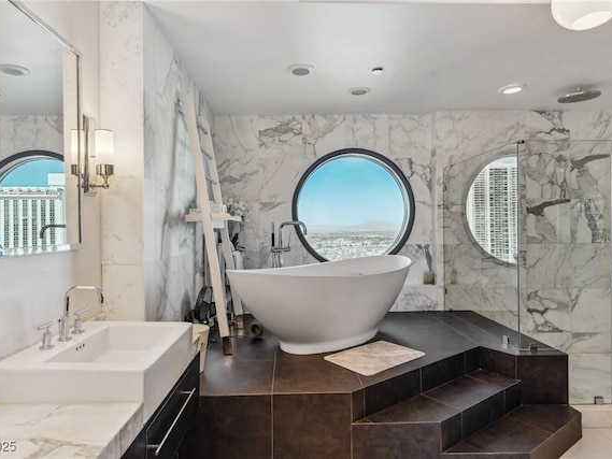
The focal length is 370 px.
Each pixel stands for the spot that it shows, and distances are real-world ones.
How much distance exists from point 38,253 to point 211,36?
1.64 metres

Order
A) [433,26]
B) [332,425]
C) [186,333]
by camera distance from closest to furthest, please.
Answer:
[186,333] → [332,425] → [433,26]

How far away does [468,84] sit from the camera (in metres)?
3.20

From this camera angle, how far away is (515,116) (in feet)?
12.9

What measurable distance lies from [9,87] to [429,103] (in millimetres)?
3376

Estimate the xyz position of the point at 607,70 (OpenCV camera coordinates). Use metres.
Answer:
(2.34, -1.24, 2.95)

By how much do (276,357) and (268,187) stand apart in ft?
6.48

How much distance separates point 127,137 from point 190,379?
1.29m

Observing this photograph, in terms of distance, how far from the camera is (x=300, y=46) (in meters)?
2.48

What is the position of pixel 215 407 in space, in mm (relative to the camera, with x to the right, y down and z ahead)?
(-458, 903, 1884)

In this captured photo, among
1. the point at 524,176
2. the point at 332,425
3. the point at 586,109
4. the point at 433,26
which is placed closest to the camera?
the point at 332,425

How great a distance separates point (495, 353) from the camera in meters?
2.66

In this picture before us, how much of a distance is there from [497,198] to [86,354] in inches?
128

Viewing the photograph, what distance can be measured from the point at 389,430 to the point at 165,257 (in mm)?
1621

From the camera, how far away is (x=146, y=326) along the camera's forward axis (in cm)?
164

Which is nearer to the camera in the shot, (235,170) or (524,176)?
(524,176)

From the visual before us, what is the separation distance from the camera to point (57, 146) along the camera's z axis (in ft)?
5.28

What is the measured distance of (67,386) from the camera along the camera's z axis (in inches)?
42.7

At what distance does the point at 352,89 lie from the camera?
3.29 m

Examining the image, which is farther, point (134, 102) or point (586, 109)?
point (586, 109)

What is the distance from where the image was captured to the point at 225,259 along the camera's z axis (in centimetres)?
321

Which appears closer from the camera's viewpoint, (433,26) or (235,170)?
(433,26)

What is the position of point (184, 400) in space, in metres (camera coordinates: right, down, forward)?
(-0.51, 0.71, 1.54)
